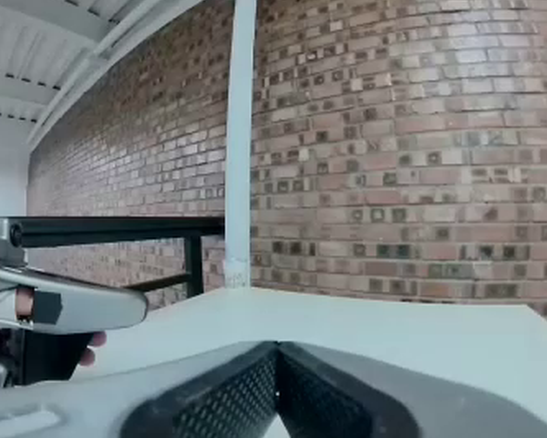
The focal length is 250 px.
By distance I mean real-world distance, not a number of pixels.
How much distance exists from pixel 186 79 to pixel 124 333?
138.0 cm

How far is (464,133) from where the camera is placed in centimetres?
66.7

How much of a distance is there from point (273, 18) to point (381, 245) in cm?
115.2

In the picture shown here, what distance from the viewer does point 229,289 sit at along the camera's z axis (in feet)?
2.292

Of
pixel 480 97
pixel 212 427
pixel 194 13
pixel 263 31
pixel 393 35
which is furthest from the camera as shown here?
pixel 194 13

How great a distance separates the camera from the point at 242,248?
90.0 centimetres

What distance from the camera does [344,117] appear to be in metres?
0.866

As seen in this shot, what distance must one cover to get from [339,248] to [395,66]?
70.6 centimetres

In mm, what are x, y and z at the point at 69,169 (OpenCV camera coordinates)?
(-2158, -519, 2187)

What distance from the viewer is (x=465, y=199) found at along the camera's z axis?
669 millimetres

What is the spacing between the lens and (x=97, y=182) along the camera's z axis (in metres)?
1.804

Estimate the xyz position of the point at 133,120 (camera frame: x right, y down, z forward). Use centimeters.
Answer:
(-98.1, -69.0, 154.8)

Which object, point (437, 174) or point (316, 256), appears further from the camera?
point (316, 256)

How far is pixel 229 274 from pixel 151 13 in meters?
2.077

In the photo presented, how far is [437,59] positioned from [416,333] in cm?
89.4

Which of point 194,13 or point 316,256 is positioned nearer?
point 316,256

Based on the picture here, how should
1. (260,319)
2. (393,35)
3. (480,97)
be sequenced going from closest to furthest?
(260,319) < (480,97) < (393,35)

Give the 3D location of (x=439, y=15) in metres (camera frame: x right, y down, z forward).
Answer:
(0.624, -0.773, 0.671)

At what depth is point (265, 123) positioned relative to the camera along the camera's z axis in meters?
1.031

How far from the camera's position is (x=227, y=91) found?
1.144m

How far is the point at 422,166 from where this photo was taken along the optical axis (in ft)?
2.412

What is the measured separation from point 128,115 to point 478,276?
7.090ft

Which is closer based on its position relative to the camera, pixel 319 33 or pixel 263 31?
pixel 319 33
